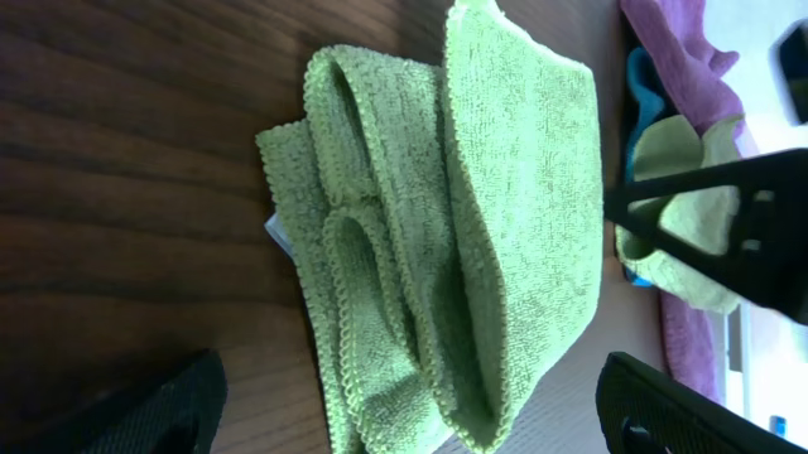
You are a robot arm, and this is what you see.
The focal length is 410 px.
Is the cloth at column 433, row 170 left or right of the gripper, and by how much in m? right 0.008
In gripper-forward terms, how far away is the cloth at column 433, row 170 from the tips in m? 0.045
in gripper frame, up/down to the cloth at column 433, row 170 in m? up 0.034
